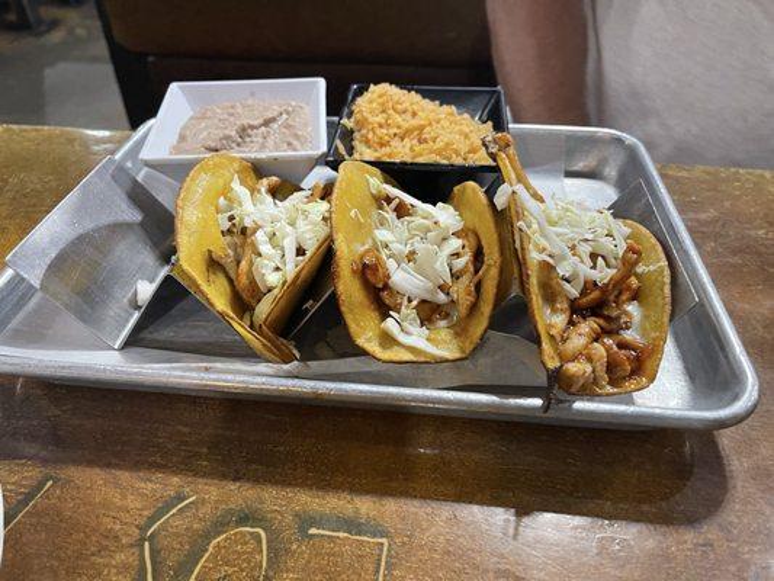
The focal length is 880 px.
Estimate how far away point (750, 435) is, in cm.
46.2
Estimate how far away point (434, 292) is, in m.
0.488
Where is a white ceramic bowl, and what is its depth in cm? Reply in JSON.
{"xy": [234, 92], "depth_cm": 65.5}
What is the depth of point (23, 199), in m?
0.611
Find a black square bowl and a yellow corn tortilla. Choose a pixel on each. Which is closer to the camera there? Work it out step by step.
Black square bowl: pixel (432, 172), depth: about 56.4 cm
Yellow corn tortilla: pixel (214, 275), depth: about 50.0 cm
Compare the depths: 50.0 < 56.4
Closer: yellow corn tortilla
